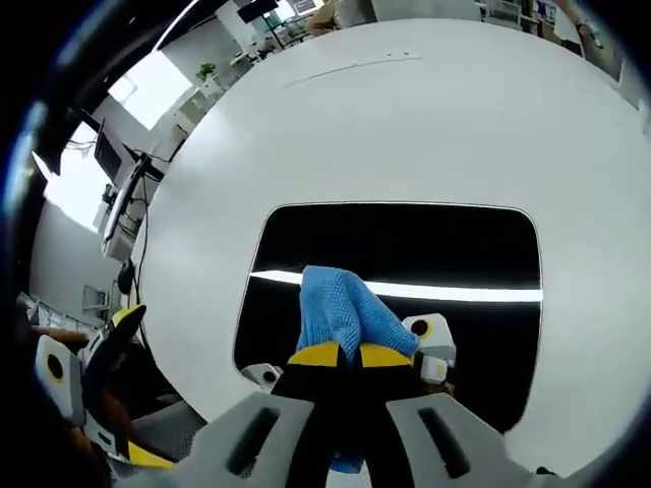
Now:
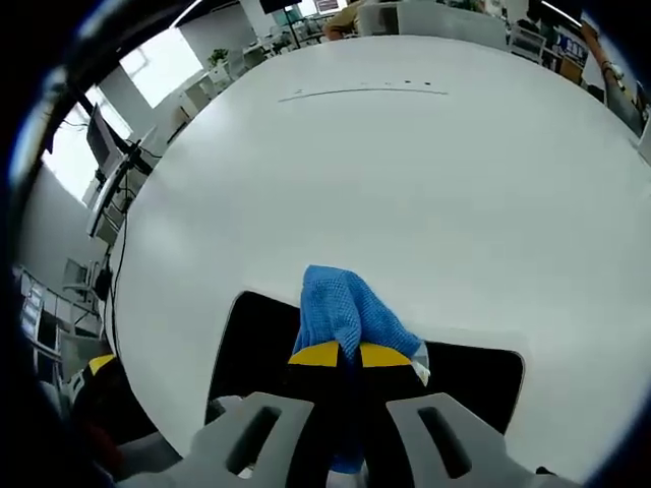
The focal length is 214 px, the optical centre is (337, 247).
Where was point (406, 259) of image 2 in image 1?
[403, 164]
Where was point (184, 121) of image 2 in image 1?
[183, 138]
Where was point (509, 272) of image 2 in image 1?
[494, 164]
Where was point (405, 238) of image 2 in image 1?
[400, 151]
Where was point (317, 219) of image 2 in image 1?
[327, 153]
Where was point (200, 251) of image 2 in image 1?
[225, 206]
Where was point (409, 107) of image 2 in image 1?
[390, 72]
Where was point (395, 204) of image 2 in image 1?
[387, 132]
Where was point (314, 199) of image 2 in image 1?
[322, 142]
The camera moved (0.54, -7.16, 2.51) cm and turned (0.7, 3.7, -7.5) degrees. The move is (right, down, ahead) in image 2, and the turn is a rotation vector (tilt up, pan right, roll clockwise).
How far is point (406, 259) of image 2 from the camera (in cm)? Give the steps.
In image 1: (403, 164)
Lens distortion: too large to triangulate
Depth ≈ 14.9 cm
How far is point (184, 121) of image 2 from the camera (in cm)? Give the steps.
In image 1: (183, 138)
Lens distortion: too large to triangulate
Depth ≈ 297.4 cm
